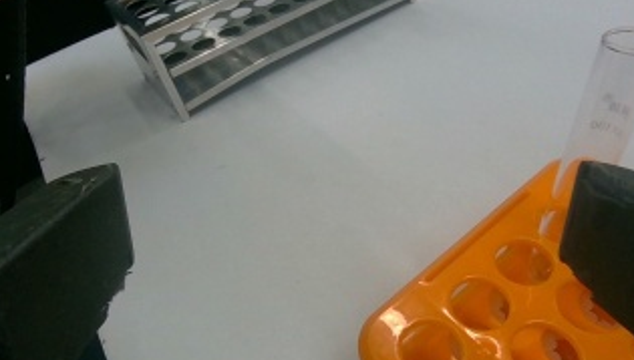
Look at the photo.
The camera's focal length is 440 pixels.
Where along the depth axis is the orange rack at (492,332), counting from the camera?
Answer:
The camera is 13.1 cm from the orange rack at (492,332).
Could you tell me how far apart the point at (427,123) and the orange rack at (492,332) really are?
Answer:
approx 17.3 cm
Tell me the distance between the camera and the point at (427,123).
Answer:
28.3 cm from the camera.
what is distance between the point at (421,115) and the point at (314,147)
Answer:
I'd say 7.4 cm.
